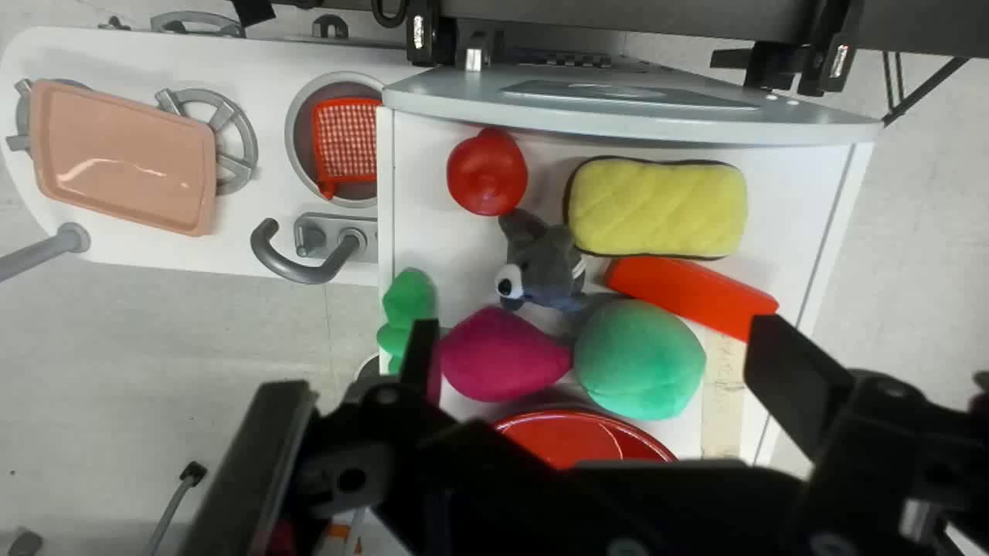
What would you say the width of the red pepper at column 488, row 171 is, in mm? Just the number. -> 39
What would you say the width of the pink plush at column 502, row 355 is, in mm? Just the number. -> 62
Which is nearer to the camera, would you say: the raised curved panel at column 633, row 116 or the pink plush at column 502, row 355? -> raised curved panel
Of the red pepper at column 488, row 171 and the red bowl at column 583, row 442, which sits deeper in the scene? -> red bowl
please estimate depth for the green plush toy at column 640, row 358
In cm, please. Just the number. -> 28
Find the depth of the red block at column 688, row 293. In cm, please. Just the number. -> 32
